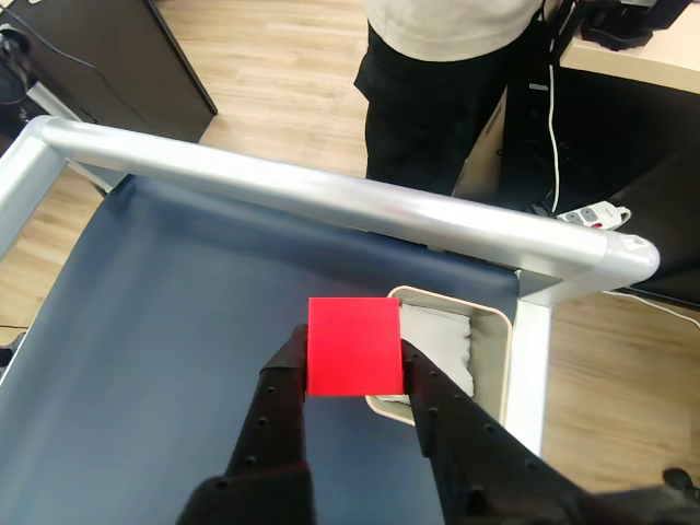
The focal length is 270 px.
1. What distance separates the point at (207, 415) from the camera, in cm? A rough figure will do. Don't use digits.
twenty-three centimetres
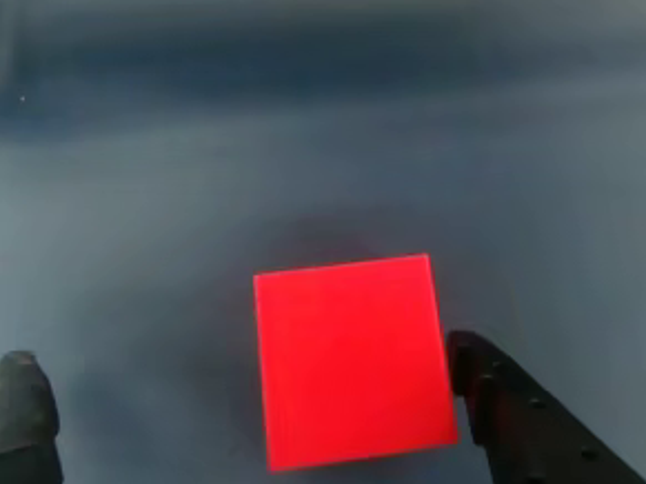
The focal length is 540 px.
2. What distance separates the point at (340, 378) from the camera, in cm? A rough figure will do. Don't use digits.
nine centimetres
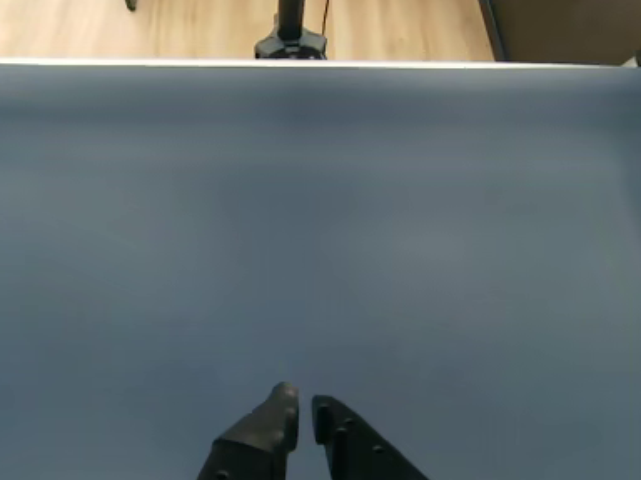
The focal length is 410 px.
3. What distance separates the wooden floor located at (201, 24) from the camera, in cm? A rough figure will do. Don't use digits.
one hundred twenty-nine centimetres
